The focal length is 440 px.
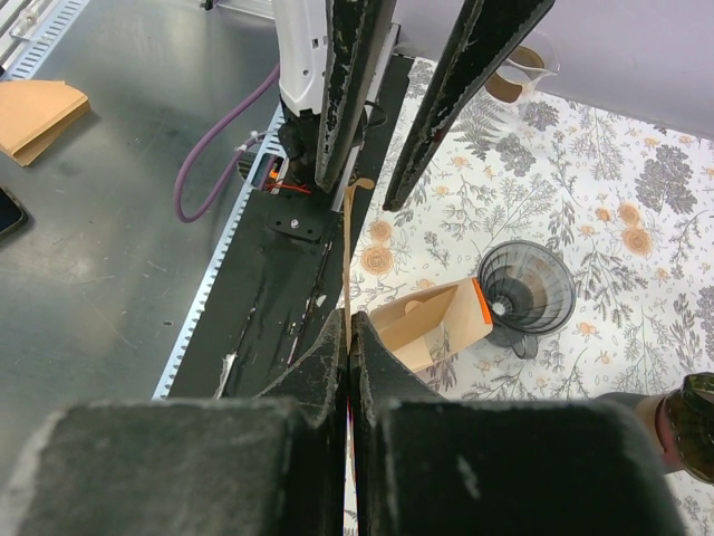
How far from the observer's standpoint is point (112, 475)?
30mm

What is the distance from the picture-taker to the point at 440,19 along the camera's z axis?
67.4cm

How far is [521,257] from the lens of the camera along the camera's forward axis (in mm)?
487

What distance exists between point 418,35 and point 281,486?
2.586 ft

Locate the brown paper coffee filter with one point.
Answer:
(347,240)

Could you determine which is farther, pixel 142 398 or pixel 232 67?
pixel 232 67

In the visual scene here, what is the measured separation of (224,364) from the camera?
47.4cm

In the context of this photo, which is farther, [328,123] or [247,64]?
[247,64]

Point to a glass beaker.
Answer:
(521, 73)

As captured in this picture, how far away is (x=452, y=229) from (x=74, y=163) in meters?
0.496

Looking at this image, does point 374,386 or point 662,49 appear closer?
point 374,386

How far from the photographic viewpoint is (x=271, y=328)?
0.498 metres

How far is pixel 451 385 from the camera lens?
1.614 ft

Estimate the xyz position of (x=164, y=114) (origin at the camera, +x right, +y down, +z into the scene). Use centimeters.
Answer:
(-26.3, -21.4, 59.8)

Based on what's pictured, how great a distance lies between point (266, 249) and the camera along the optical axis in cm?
53.2

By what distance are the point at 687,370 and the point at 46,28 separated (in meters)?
0.988

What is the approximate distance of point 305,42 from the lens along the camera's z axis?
37.4cm

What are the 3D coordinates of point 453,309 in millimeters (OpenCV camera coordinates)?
(100, 41, 445)

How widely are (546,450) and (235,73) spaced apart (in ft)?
2.299

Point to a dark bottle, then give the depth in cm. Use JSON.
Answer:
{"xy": [682, 414], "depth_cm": 34.9}
